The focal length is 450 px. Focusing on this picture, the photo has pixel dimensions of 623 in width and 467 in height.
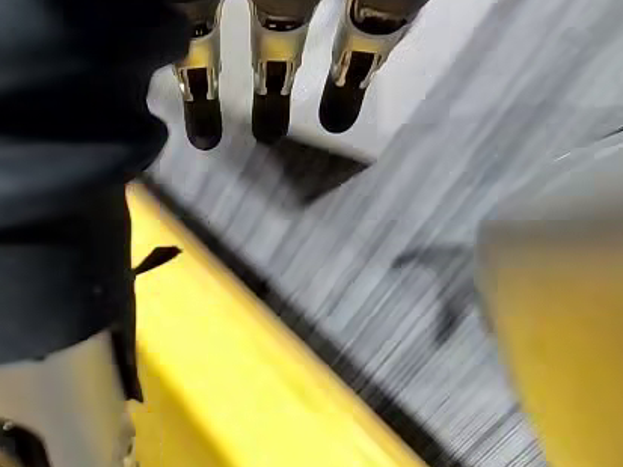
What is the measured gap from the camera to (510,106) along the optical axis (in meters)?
0.57

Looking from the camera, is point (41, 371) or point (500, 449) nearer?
point (41, 371)

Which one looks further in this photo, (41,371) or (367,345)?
(367,345)

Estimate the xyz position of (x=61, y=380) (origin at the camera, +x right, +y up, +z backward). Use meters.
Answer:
(-0.037, -0.022, -0.064)

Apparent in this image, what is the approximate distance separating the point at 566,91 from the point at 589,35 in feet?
0.20

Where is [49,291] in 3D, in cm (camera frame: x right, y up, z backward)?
(-3.5, -0.8, -5.7)

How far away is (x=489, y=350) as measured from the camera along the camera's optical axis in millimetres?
606

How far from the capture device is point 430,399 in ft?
2.10

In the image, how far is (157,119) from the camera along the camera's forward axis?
0.06 meters

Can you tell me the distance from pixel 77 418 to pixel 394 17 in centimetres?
11.0

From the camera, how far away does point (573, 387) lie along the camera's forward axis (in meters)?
0.22

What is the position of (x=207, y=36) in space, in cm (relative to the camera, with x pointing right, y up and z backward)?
(-2.8, 5.3, -11.8)

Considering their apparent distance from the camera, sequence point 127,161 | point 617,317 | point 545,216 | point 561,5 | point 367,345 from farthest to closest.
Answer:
point 367,345
point 561,5
point 545,216
point 617,317
point 127,161

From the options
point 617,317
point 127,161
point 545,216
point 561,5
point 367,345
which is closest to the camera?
point 127,161

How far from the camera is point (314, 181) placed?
0.68 meters

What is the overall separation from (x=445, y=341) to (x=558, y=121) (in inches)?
11.59

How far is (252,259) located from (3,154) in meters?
0.70

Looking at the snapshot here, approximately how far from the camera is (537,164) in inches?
22.07

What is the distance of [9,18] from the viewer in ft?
0.12

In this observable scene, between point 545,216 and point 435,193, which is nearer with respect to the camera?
point 545,216

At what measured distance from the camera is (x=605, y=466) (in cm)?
20.9

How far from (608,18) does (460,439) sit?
518 millimetres

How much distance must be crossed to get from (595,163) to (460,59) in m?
0.39
